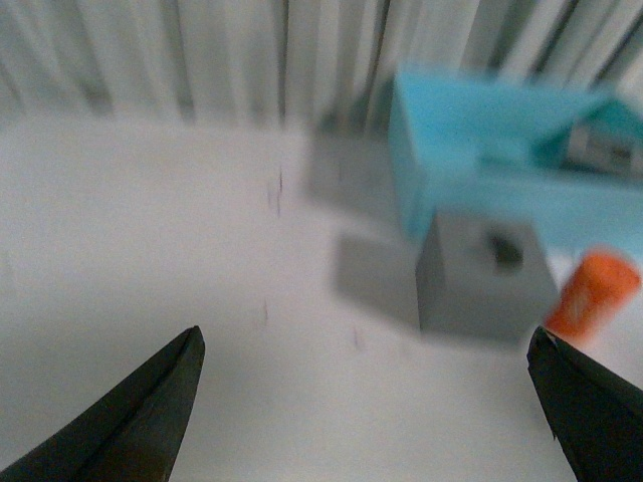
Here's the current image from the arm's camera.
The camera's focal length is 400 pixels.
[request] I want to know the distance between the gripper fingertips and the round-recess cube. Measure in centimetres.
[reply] 26.7
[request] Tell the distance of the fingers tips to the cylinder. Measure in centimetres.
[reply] 30.9
